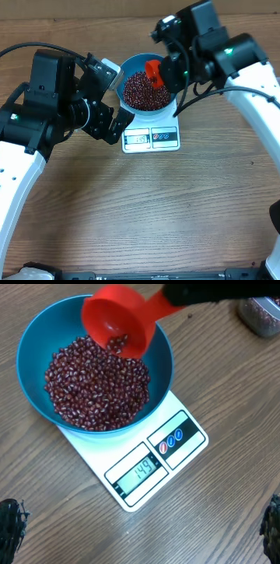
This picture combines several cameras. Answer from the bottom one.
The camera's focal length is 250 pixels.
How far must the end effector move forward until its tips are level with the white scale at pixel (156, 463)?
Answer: 20.7 centimetres.
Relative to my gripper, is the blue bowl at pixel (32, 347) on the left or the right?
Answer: Easy: left.
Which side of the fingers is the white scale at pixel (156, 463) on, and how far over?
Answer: It's 1.5 centimetres to the right.
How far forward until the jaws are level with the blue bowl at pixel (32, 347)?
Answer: Around 22.0 centimetres forward.
